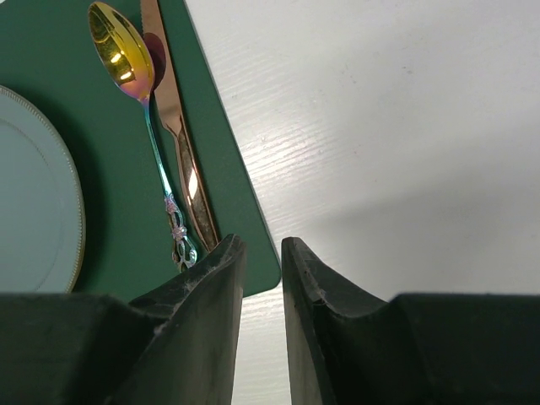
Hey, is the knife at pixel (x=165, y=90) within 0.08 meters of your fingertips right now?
no
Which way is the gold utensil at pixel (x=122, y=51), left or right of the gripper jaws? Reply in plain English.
Left, no doubt.
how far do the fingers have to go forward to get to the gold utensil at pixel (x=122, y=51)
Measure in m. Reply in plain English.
Approximately 0.140 meters.
